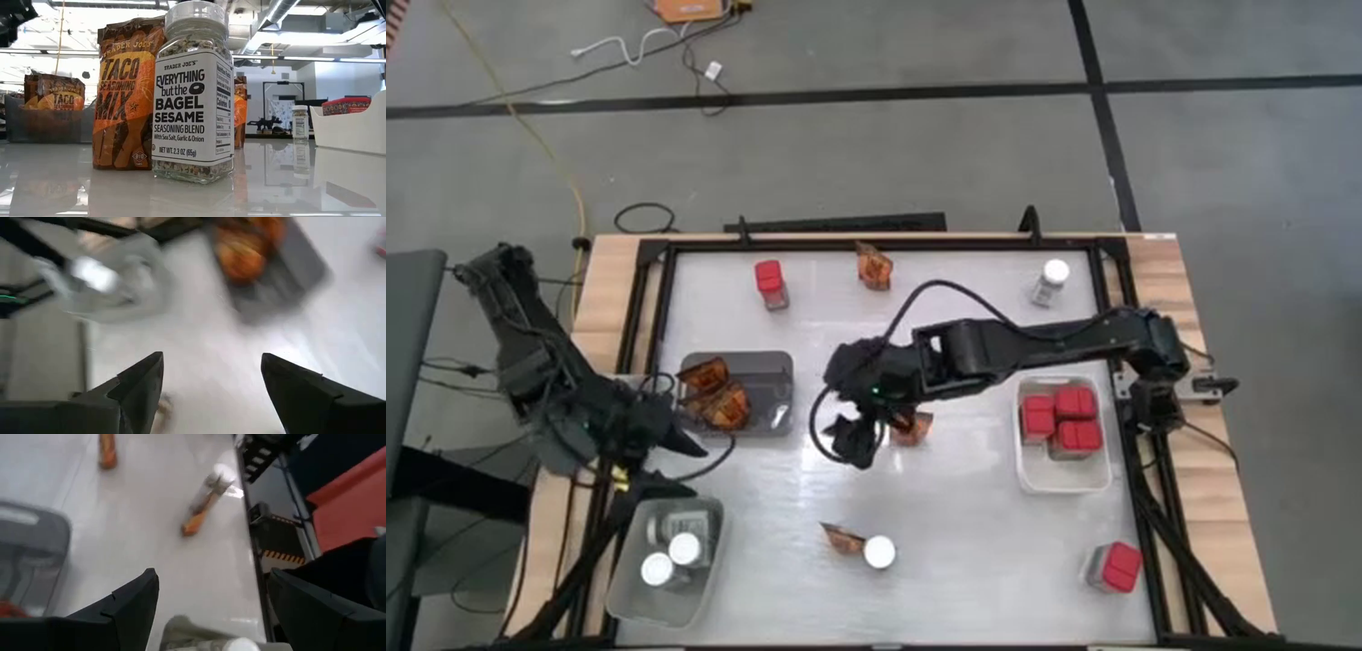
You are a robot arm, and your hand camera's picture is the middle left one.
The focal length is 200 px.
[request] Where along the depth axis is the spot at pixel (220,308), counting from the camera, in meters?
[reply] 0.377 meters
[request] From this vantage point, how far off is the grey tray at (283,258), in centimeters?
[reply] 35.8 centimeters
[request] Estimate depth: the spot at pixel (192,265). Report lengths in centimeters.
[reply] 42.6 centimeters
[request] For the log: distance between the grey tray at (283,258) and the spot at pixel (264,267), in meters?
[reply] 0.036 meters
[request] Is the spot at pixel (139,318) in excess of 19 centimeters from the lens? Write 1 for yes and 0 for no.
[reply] 1
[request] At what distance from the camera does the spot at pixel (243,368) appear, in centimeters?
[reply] 33.0 centimeters
